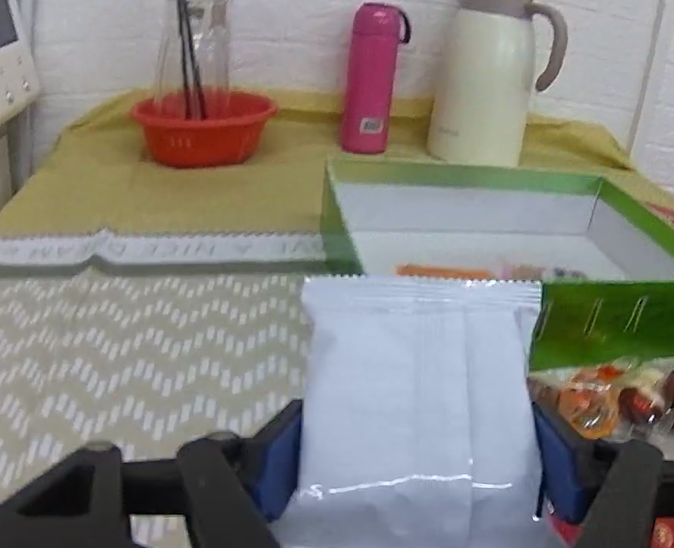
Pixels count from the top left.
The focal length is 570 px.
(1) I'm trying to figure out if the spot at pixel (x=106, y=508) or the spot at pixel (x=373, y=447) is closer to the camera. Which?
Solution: the spot at pixel (x=106, y=508)
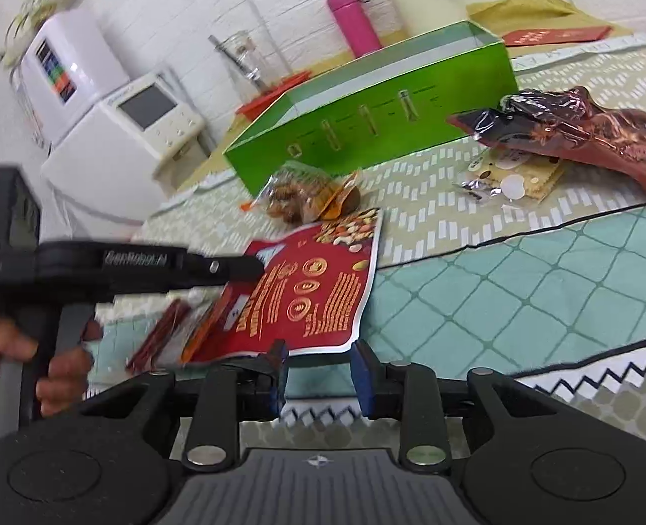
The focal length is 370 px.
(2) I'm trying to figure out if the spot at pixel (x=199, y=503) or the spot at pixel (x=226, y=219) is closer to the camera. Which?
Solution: the spot at pixel (x=199, y=503)
